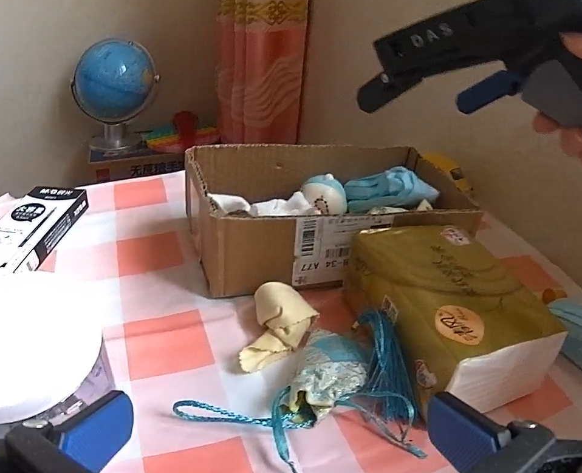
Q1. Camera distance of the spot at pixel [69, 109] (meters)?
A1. 1.131 meters.

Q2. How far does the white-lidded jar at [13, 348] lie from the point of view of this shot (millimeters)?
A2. 182 millimeters.

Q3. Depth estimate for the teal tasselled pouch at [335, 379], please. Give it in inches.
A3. 9.8 inches.

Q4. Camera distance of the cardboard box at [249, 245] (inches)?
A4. 12.1 inches.

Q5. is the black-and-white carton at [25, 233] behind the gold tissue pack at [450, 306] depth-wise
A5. Yes.

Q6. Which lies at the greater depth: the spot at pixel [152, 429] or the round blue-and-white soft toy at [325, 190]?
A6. The round blue-and-white soft toy at [325, 190].

